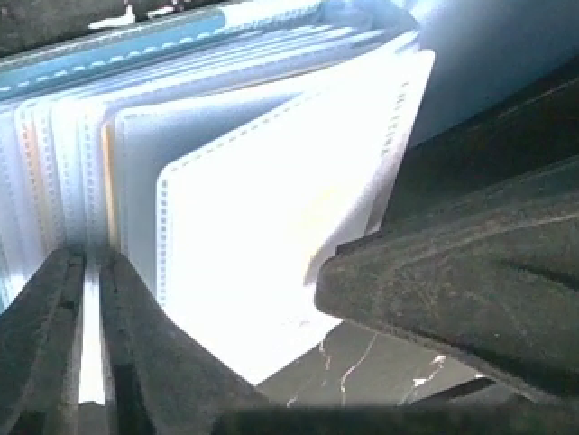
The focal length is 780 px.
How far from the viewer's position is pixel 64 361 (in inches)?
3.82

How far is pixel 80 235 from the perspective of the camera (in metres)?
0.143

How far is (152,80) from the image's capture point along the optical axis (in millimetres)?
127

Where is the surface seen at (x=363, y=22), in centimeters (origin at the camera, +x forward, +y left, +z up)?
(14.1, -1.2, 3.4)

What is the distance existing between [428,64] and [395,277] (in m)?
0.040

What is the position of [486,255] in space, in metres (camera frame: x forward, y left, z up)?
(0.149, -0.033, -0.006)

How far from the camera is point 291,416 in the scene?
3.5 centimetres

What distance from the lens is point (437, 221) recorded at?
0.489 feet

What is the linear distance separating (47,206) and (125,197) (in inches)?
0.56

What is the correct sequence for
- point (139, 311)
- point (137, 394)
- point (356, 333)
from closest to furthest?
point (137, 394)
point (139, 311)
point (356, 333)

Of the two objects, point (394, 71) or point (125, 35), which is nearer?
point (125, 35)

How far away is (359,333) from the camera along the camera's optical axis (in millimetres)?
262

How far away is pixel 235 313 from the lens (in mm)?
173

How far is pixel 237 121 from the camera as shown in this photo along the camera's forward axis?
135 mm

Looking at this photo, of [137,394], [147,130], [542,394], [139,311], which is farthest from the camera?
[542,394]

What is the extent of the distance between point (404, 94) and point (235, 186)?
0.116 feet

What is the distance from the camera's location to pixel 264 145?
140 mm

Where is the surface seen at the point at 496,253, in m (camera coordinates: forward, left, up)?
(0.149, -0.035, -0.006)

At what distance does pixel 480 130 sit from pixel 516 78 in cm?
1.5

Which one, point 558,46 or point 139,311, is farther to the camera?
point 558,46

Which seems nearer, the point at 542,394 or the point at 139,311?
the point at 139,311

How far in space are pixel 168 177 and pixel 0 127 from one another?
3.0 centimetres

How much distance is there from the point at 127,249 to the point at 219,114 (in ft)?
0.106
